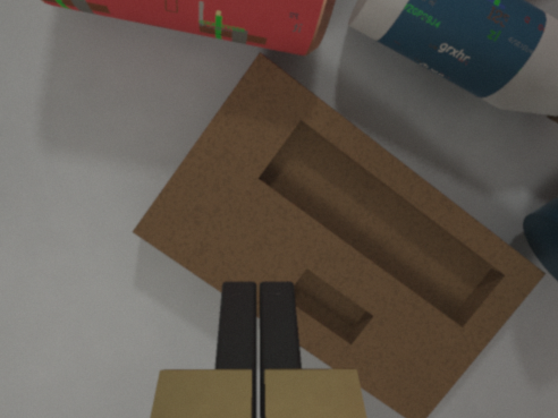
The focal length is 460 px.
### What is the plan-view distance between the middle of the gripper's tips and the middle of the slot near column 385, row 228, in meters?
0.067

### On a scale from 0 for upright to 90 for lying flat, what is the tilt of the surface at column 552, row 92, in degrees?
51

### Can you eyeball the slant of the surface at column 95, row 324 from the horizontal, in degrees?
0

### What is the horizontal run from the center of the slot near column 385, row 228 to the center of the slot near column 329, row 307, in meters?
0.048

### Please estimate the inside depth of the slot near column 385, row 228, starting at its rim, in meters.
0.013

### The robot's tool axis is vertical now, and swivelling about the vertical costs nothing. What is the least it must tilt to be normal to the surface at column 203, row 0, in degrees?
49

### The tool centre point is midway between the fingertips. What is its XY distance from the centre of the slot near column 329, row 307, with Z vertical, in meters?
0.056

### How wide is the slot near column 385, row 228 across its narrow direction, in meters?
0.034

